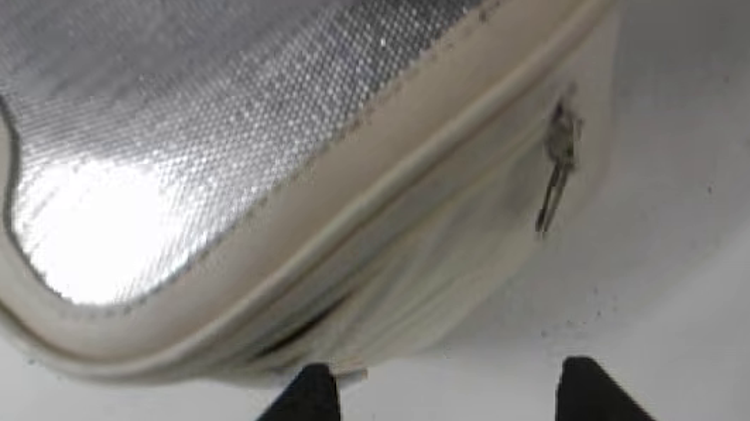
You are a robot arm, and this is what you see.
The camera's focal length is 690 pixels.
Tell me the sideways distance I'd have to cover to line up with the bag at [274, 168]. Left: 2.7 cm.
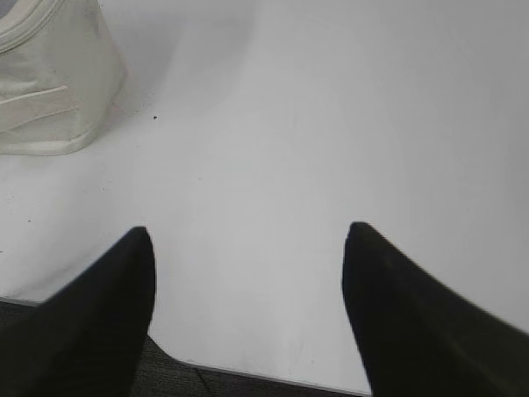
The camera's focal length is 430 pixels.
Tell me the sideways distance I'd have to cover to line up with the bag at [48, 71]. Left: 15.8 cm.
